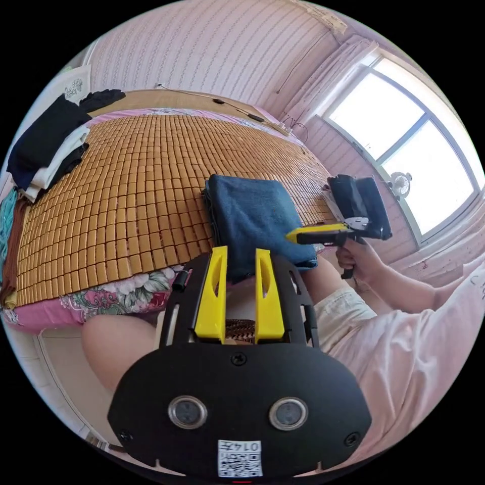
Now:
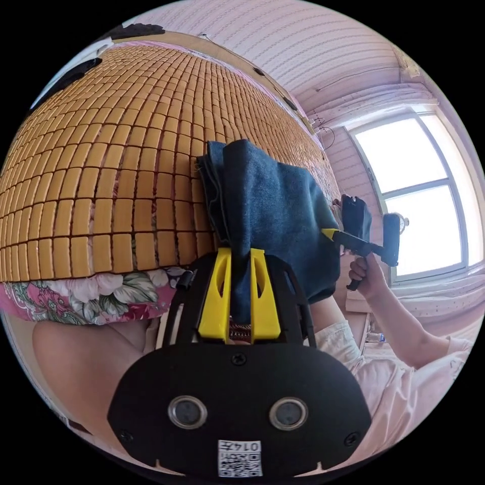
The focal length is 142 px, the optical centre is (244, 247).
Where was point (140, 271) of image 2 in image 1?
[157, 270]
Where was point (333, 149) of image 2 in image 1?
[315, 139]
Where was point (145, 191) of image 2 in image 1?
[152, 228]
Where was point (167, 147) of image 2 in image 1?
[160, 200]
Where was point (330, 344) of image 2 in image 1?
[330, 312]
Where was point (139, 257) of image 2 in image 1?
[156, 262]
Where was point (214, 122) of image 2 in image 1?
[187, 171]
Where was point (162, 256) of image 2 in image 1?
[169, 260]
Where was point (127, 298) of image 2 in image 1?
[152, 288]
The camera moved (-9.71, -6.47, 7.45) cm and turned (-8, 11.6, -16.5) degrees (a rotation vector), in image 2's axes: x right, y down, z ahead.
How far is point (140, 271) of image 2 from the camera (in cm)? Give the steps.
Same point in image 1: (157, 270)
Lens distortion: too large to triangulate
Estimated depth ≈ 12.2 cm
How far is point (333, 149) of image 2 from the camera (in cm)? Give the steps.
Same point in image 1: (315, 139)
Lens distortion: too large to triangulate
Estimated depth ≈ 131.0 cm
